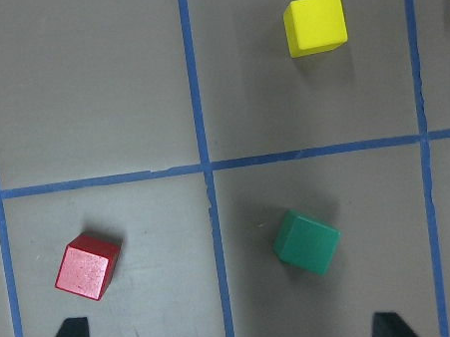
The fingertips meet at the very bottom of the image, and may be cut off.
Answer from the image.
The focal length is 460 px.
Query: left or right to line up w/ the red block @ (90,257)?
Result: It's left for the red block @ (90,257).
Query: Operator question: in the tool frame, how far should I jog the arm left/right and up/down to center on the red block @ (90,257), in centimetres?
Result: The gripper should go 11.8 cm left and 7.9 cm down.
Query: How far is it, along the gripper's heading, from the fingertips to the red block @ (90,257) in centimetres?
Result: About 30.7 cm along the axis.
